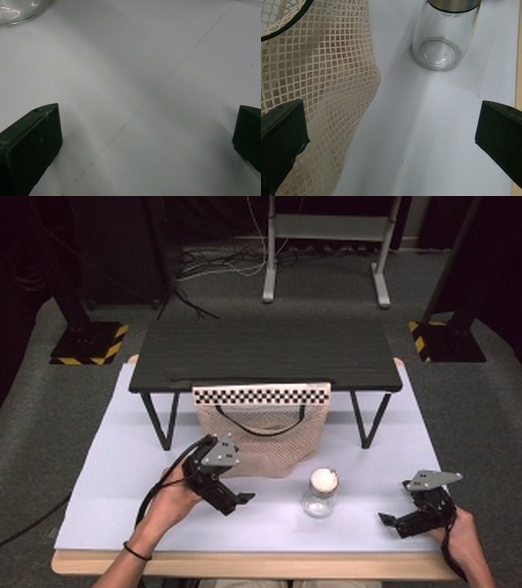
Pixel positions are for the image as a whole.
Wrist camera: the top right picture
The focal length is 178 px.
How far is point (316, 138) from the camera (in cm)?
19.2
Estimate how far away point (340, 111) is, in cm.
20.9
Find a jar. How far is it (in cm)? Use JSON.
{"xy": [442, 36], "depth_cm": 18.7}
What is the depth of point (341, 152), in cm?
18.9
